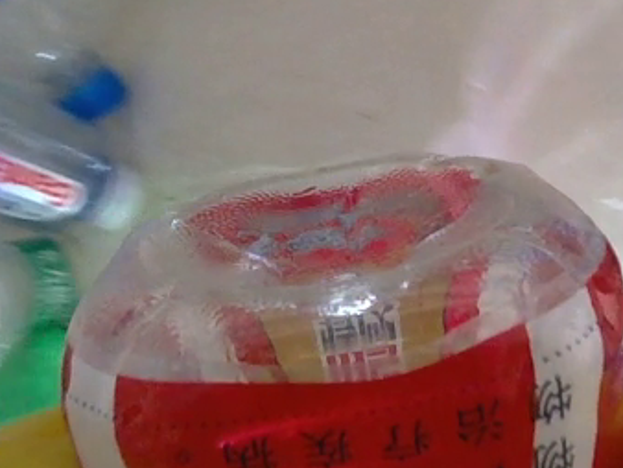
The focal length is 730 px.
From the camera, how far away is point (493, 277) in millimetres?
66

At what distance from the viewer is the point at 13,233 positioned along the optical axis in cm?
32.0

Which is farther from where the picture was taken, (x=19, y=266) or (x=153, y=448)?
(x=19, y=266)

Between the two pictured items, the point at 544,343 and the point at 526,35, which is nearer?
the point at 544,343

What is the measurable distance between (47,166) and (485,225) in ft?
0.868

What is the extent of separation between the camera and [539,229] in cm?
7.4

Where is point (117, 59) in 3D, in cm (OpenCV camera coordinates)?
(-9.9, -8.9, 37.1)

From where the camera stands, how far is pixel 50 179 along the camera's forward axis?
1.006 feet

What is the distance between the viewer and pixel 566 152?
0.599ft

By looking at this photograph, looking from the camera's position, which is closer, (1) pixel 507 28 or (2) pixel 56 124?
(1) pixel 507 28

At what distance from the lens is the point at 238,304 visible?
0.220 feet

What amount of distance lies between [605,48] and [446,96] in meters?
0.045

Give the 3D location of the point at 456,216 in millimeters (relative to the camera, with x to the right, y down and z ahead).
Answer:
(16, -2, 78)

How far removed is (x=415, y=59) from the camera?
22.3 cm

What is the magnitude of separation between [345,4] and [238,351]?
206 millimetres

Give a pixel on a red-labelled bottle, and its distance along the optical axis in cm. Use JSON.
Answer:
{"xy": [354, 454], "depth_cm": 6.1}

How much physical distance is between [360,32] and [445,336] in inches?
7.73

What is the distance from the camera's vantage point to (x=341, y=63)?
0.818 feet
